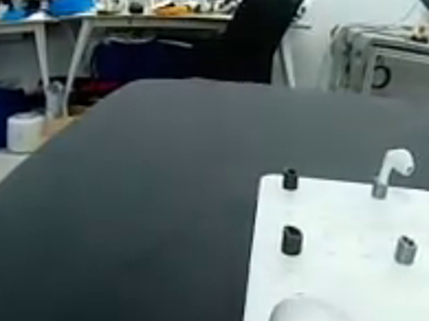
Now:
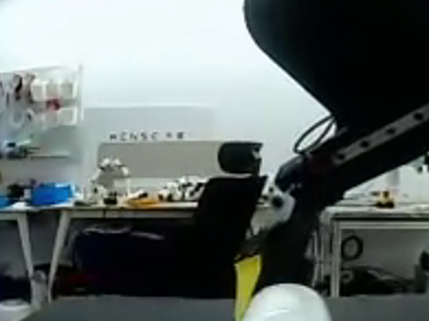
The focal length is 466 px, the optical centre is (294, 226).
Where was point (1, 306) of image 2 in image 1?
[13, 120]
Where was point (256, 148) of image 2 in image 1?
out of view
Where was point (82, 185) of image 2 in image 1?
out of view
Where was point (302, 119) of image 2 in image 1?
out of view
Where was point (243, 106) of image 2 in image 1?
out of view
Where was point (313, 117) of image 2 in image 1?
out of view
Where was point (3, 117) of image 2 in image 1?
out of view
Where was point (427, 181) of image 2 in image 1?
out of view
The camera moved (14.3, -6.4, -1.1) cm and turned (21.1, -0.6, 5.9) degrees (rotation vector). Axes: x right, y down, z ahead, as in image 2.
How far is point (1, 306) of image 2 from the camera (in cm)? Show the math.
In image 1: (13, 120)
Lens distortion: too large to triangulate
Depth ≈ 226.4 cm
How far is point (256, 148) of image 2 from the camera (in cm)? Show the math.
In image 1: out of view, so can't triangulate
Depth ≈ 208.9 cm
